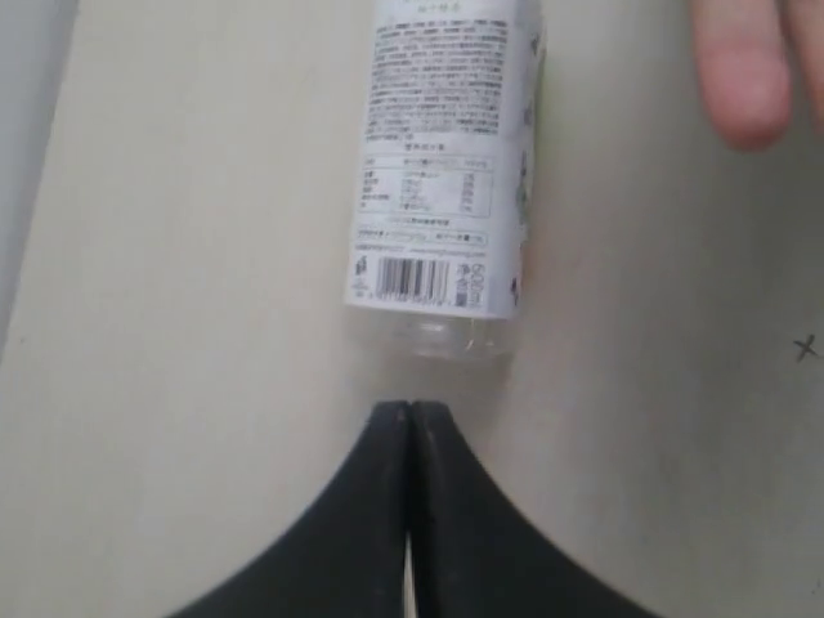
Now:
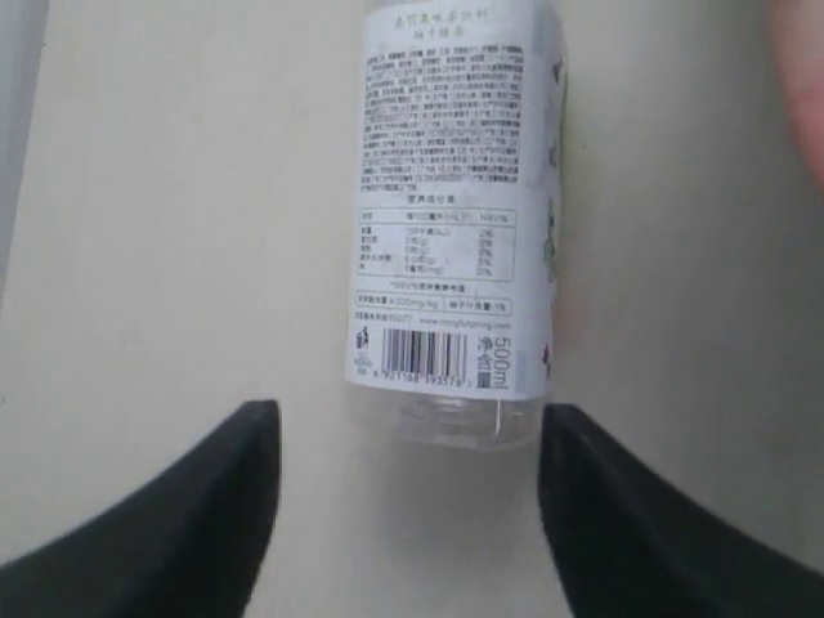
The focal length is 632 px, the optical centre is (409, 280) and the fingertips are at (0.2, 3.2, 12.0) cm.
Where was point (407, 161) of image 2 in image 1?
[406, 115]
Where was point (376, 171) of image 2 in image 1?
[380, 124]
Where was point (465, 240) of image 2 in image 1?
[451, 182]
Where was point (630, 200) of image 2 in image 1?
[595, 162]
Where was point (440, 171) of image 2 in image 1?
[433, 124]
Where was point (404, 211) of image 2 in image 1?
[402, 157]
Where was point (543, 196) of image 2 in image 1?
[518, 148]
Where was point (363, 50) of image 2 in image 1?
[374, 21]
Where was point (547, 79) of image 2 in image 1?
[526, 49]
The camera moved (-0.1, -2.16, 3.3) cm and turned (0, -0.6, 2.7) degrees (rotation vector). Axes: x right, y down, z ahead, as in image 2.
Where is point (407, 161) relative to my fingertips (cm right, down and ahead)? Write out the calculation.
Same point in image 1: (406, 115)
Lens distortion: small
Corrected for the turn = (406, 115) rotated by (0, 0.6, -2.7) degrees = (405, 115)
Shift in y = 115 - 161 = -46 px
Pixels from centre = 115 - 280 = -165 px
Depth = (focal length * move down - pixels from centre * move ahead) / shift = (632 * (-2.16) - (-165) * 3.3) / (-46) = (-1365.12 - (-544.5)) / (-46) = -820.62 / (-46) = 17.8 cm
Right of the camera = (x - centre x) * depth / focal length = (407 - 409) * 17.8 / 632 = -0.1 cm
Down from the camera = (y - centre y) * depth / focal length = (161 - 280) * 17.8 / 632 = -3.4 cm
From the fingertips = (right, down, depth) - fingertips = (-0.1, -3.4, 17.8) - (0.2, 3.2, 12.0) = (-0.3, -6.6, 5.8) cm
Would closing now pinch that exact spot? no
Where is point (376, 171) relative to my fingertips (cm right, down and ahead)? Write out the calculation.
Same point in image 1: (380, 124)
Lens distortion: small
Corrected for the turn = (380, 124) rotated by (0, 0.6, -2.7) degrees = (379, 125)
Shift in y = 125 - 171 = -46 px
Pixels from centre = 125 - 280 = -155 px
Depth = (focal length * move down - pixels from centre * move ahead) / shift = (632 * (-2.16) - (-155) * 3.3) / (-46) = (-1365.12 - (-511.5)) / (-46) = -853.62 / (-46) = 18.6 cm
Right of the camera = (x - centre x) * depth / focal length = (376 - 409) * 18.6 / 632 = -1.0 cm
Down from the camera = (y - centre y) * depth / focal length = (171 - 280) * 18.6 / 632 = -3.2 cm
From the fingertips = (right, down, depth) - fingertips = (-1.0, -3.2, 18.6) - (0.2, 3.2, 12.0) = (-1.2, -6.4, 6.6) cm
Would closing now pinch that exact spot? no
